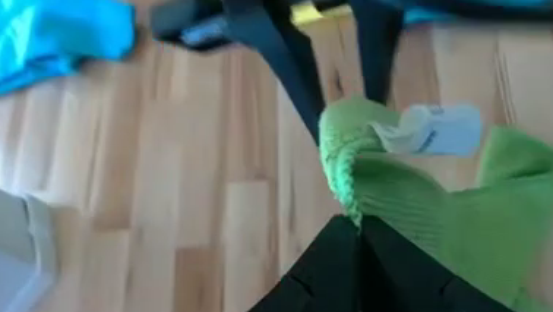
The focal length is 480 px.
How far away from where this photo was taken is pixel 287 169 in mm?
381

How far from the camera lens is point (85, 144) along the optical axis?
1.514 feet

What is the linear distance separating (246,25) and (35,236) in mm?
298

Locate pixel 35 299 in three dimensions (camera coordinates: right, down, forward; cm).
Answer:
(-20.0, 12.0, 41.3)

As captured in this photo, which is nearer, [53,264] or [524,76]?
[524,76]

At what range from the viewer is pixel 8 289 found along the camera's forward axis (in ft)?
1.272

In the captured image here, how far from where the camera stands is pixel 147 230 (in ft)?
1.331

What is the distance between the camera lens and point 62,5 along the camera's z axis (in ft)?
1.576

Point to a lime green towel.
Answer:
(433, 202)

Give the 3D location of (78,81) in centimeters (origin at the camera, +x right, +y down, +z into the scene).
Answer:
(-19.7, -7.5, 49.3)

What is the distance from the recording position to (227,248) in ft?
1.231

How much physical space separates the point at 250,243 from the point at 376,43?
0.203m

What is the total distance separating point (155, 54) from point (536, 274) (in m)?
0.378

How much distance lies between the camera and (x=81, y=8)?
0.480 meters

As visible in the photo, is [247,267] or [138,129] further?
[138,129]

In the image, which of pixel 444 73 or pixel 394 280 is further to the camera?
pixel 444 73

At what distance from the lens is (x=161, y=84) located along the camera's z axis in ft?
1.492

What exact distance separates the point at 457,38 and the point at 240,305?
267 millimetres
